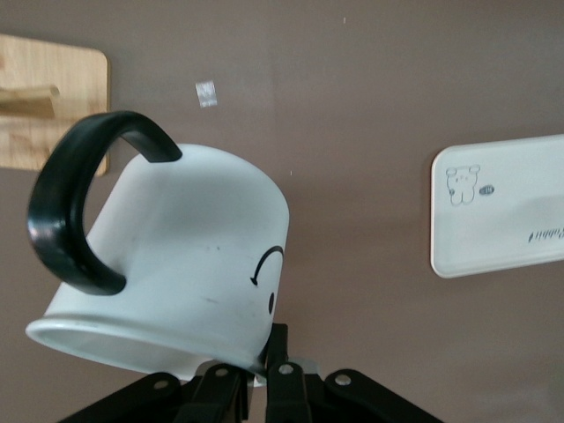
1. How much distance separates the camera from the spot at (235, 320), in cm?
12
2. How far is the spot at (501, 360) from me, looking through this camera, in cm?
65
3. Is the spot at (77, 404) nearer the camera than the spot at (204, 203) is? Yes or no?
No
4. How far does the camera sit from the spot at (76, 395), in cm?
54
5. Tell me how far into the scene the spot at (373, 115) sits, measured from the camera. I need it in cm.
51
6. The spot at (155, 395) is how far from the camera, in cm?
10
